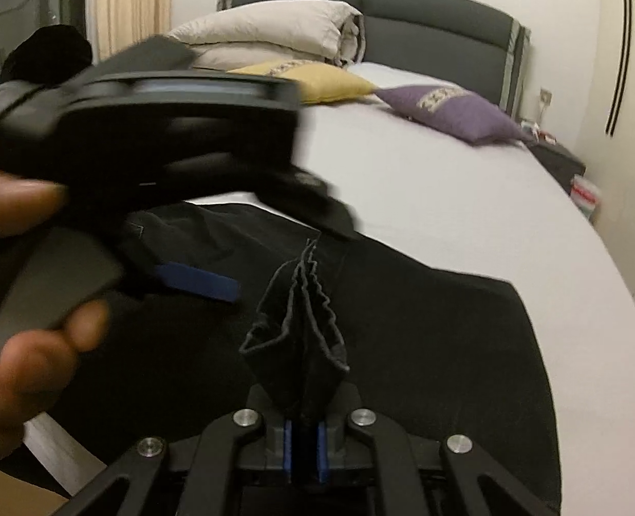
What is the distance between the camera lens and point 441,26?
1508 millimetres

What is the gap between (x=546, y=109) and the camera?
163.5cm

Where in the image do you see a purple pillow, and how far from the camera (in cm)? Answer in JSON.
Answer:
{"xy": [454, 110], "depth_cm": 85.7}

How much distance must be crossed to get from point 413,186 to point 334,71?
0.725 meters

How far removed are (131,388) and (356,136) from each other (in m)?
0.702

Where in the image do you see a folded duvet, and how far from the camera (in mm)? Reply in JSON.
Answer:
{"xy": [275, 31], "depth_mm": 1278}

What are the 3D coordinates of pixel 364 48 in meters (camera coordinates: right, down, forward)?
(0.316, -1.335, 1.686)

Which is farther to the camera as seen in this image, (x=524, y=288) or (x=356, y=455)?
(x=524, y=288)

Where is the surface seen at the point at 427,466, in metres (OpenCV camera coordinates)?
(0.029, 0.052, 0.064)

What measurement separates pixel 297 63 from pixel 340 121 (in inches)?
15.61

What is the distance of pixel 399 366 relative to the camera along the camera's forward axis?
0.228m

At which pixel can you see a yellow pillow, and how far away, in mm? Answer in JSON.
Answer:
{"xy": [315, 79], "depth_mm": 926}

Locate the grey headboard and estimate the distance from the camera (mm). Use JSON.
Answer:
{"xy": [429, 25], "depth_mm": 1526}

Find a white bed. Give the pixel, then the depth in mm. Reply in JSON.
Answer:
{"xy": [454, 185], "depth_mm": 561}

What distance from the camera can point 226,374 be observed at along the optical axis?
19.9 cm

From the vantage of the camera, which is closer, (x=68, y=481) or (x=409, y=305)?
(x=68, y=481)

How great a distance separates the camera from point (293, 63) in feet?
3.348

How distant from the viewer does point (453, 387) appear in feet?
0.701

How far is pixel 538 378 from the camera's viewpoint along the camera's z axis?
21.6 cm

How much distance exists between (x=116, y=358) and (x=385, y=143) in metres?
0.690

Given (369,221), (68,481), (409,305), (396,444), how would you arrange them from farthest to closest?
(369,221)
(409,305)
(68,481)
(396,444)

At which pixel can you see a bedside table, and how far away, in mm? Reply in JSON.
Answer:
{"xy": [557, 159], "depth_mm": 1446}

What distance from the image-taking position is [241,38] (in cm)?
134.3
